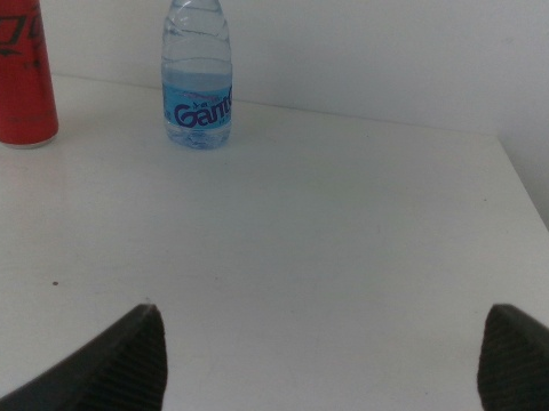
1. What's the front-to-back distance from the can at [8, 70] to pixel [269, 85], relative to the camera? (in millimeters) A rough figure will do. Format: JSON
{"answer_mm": 199}
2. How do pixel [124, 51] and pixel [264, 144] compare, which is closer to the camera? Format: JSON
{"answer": "pixel [264, 144]"}
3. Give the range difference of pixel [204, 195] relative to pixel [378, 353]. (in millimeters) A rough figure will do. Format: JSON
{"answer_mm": 135}
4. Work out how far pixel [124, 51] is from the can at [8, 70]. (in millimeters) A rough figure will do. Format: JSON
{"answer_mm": 215}
